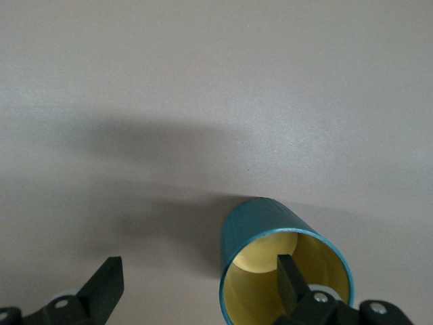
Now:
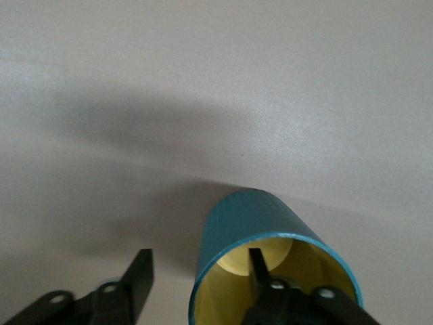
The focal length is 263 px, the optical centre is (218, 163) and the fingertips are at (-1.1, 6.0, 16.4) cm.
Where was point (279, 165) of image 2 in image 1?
[280, 176]
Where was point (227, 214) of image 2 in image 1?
[241, 219]
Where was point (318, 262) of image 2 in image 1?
[319, 251]
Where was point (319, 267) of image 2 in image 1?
[320, 255]
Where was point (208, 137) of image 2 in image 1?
[215, 155]
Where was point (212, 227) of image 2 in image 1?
[230, 231]
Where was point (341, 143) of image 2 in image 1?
[330, 153]
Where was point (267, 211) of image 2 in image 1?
[273, 214]
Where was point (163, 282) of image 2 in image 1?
[187, 284]
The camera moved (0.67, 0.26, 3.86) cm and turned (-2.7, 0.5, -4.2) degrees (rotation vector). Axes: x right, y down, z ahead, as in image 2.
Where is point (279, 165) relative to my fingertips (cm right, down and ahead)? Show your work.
In image 1: (280, 176)
Lens distortion: small
Without the rotation = (280, 176) rotated by (2.7, -0.5, 4.2) degrees = (277, 168)
Disparity in y = 168 - 165 = 3 px, too small to triangulate
Depth ≈ 20.7 cm
Right of the camera = (x - centre x) × depth / focal length = (279 - 218) × 20.7 / 263 = 4.8 cm
Down from the camera = (y - centre y) × depth / focal length = (165 - 163) × 20.7 / 263 = 0.2 cm
From the fingertips = (right, down, depth) - fingertips = (4.8, 0.2, 20.7) - (-1.1, 6.0, 16.4) = (5.9, -5.8, 4.3) cm
Between the fingers? no
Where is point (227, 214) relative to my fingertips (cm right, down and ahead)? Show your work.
In image 1: (241, 219)
Lens distortion: small
Without the rotation = (241, 219) rotated by (2.7, -0.5, 4.2) degrees = (235, 208)
Disparity in x = 235 - 227 = 8 px, too small to triangulate
Depth ≈ 16.2 cm
Right of the camera = (x - centre x) × depth / focal length = (227 - 218) × 16.2 / 263 = 0.6 cm
Down from the camera = (y - centre y) × depth / focal length = (214 - 163) × 16.2 / 263 = 3.1 cm
From the fingertips = (right, down, depth) - fingertips = (0.6, 3.1, 16.2) - (-1.1, 6.0, 16.4) = (1.7, -2.9, -0.2) cm
Between the fingers? no
